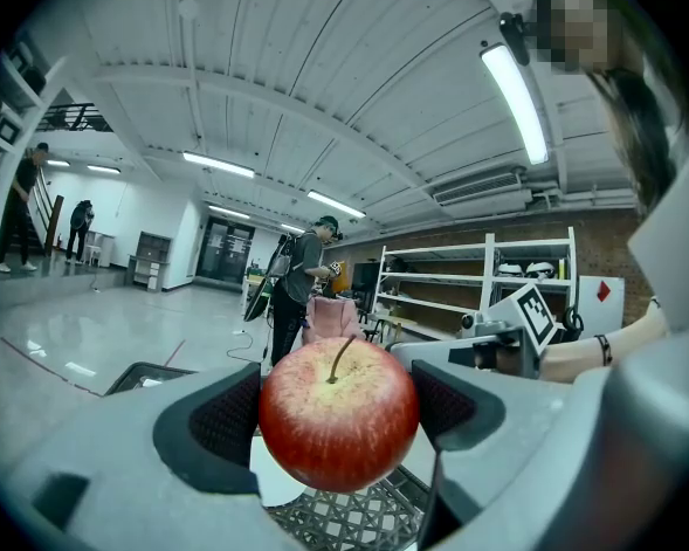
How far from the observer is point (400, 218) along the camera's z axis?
163.95 inches

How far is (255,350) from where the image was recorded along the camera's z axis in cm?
204.7

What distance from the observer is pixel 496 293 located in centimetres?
219.0

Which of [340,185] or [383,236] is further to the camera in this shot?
[383,236]

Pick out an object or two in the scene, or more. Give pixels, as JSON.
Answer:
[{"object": "apple", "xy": [338, 414]}]

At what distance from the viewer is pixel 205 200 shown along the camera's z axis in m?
4.319

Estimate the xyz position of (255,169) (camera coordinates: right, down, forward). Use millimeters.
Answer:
(-1751, -2130, 2965)

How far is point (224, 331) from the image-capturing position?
2295 millimetres

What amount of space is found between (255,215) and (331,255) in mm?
3030

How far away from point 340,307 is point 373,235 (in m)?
3.342

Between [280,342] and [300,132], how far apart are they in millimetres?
2670

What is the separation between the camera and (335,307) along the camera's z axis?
2.241 meters

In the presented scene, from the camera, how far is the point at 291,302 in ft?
4.768

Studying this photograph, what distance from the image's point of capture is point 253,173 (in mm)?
2448

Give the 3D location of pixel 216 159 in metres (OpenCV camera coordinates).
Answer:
(-1.975, -1.825, 2.084)

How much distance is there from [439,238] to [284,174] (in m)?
3.375

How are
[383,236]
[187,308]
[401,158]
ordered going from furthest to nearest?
[383,236], [187,308], [401,158]

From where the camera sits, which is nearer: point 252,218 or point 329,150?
point 329,150
